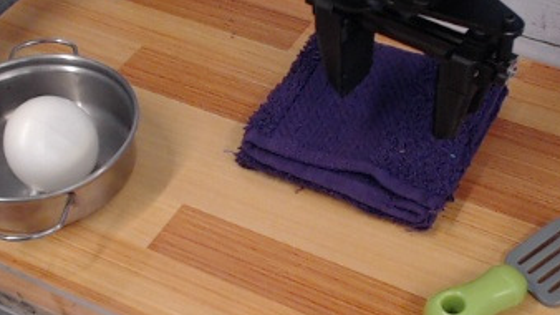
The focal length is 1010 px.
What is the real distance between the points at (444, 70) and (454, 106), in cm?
1.9
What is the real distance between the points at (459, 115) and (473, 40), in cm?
3.5
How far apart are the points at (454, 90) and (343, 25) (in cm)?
5.8
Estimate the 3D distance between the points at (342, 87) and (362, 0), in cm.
4.4
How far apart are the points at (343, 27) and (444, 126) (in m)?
0.062
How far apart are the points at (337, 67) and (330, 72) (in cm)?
0.6
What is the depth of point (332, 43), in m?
0.448
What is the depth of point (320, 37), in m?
0.449
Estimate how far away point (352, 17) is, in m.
0.444
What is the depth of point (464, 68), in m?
0.409
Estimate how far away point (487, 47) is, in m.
0.413
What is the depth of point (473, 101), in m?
0.452
